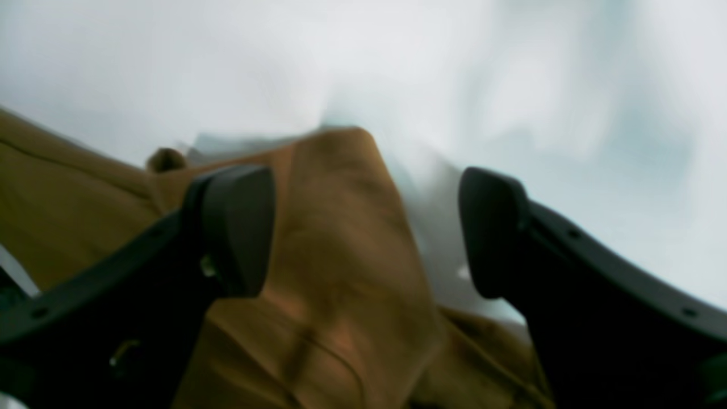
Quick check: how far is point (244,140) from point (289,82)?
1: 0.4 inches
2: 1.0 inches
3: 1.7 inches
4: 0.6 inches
3

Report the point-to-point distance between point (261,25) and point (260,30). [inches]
0.1 inches

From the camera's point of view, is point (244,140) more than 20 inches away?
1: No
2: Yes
1

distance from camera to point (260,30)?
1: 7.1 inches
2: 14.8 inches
1

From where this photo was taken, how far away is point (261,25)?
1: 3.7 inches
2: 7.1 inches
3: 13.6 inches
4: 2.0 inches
2

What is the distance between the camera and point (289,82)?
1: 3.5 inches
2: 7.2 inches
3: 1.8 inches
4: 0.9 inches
2

